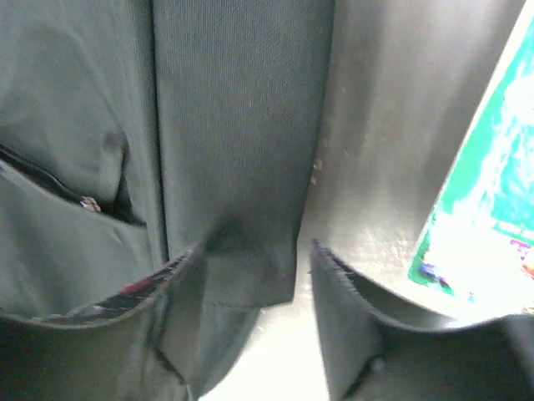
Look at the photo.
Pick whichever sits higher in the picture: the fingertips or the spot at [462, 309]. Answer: The fingertips are higher in the picture.
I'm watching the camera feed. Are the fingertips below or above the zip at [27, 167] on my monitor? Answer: The fingertips appear below the zip at [27, 167] in the image.
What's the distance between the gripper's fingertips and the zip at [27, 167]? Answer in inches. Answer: Around 9.4 inches to the zip at [27, 167].
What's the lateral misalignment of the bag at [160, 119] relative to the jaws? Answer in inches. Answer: It comes to 1.8 inches to the left.
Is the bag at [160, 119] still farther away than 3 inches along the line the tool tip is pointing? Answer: no
